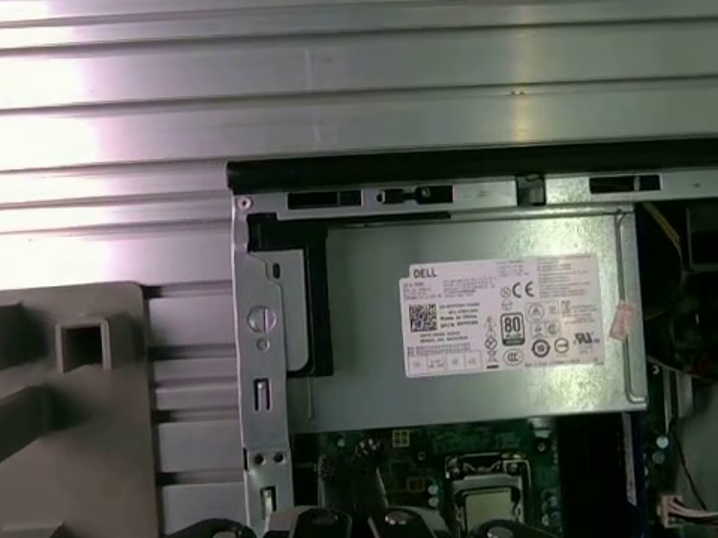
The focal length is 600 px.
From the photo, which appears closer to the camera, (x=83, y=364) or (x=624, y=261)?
(x=624, y=261)

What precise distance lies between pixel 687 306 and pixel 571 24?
196mm

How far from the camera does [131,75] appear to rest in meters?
0.368

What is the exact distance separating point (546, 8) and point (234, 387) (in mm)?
322

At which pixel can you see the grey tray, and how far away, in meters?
(102, 478), 0.362 meters

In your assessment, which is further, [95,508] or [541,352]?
[95,508]

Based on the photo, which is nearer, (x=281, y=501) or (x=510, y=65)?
(x=281, y=501)

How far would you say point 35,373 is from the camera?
356mm

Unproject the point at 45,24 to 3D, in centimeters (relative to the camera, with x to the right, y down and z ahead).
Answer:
(-20.3, -15.9, 36.2)

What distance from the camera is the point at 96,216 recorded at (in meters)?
0.366

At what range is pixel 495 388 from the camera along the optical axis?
9.11 inches

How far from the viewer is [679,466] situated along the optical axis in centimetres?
39.7

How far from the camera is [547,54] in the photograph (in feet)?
1.301

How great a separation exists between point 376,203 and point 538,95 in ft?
0.756

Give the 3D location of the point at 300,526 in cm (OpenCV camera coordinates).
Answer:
(-1.2, 5.1, 11.7)

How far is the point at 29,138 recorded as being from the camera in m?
0.361

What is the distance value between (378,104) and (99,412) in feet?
0.867

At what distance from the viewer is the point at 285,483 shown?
210 millimetres
